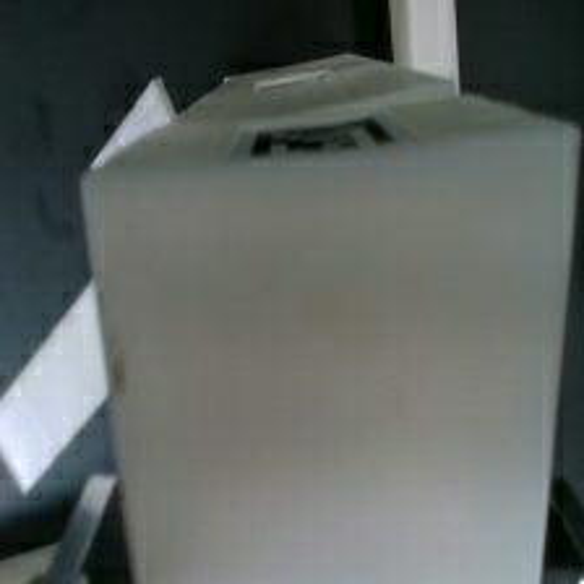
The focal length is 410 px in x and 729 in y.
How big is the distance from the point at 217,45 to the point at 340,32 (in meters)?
0.057

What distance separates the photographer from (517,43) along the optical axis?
195mm

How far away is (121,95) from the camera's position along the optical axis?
19.2 centimetres

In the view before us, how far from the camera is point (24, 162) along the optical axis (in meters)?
0.193

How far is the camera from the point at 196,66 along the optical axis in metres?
0.192

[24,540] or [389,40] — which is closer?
[389,40]

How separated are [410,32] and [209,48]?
90 millimetres

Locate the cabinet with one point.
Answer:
(314,340)

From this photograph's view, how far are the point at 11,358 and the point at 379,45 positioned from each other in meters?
0.200

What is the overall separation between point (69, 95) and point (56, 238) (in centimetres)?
3.9

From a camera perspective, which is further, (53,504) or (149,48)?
(53,504)

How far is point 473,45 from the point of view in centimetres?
19.4

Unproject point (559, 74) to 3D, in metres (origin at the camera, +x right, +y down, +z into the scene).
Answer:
(0.126, -0.057, 0.197)

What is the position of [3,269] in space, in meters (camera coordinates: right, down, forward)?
(-0.141, -0.005, 0.199)

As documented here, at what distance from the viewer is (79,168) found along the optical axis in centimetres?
19.5

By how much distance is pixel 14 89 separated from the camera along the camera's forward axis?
0.618 feet

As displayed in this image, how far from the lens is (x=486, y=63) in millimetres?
195
